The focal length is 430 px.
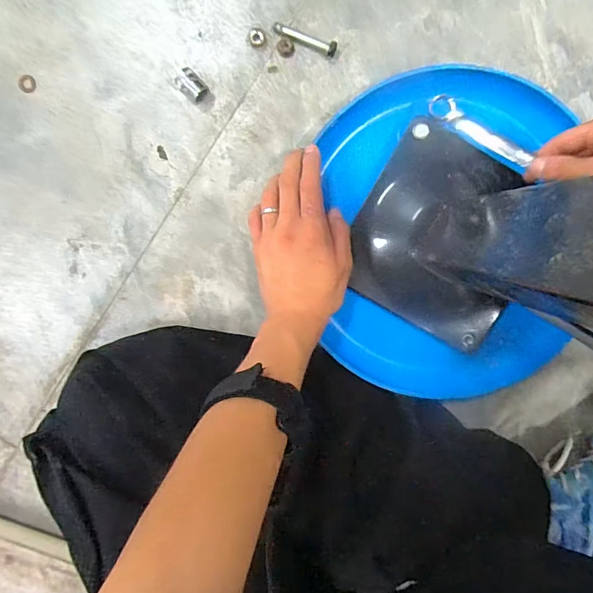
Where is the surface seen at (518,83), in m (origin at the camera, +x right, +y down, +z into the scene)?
(0.192, -0.184, 0.371)

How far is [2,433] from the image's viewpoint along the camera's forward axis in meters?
0.456

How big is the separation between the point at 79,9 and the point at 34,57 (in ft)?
0.203

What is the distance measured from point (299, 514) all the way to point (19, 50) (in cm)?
48.5

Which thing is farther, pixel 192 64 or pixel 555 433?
pixel 555 433

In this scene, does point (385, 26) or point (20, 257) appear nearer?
point (385, 26)

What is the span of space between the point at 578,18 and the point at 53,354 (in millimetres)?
595

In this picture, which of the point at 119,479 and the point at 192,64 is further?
the point at 192,64

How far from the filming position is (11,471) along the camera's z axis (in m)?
0.465

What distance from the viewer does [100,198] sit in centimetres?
42.2

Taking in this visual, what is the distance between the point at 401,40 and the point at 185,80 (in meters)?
0.201

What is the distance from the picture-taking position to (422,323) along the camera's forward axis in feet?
1.367

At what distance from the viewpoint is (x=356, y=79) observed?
0.398 meters

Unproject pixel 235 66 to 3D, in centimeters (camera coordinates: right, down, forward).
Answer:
(-5.7, -21.5, 40.0)

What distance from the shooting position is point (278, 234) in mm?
367

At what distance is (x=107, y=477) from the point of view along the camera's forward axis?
0.316 m

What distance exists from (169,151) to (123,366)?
21.0 cm

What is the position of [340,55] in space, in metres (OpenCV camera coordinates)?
(0.040, -0.222, 0.395)

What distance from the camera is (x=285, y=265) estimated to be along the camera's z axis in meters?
0.364

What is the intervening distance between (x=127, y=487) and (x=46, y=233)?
0.868 ft

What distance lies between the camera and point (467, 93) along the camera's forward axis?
38.4 centimetres

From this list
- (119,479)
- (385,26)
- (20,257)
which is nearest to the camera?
(119,479)

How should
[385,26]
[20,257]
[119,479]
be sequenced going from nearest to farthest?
[119,479], [385,26], [20,257]
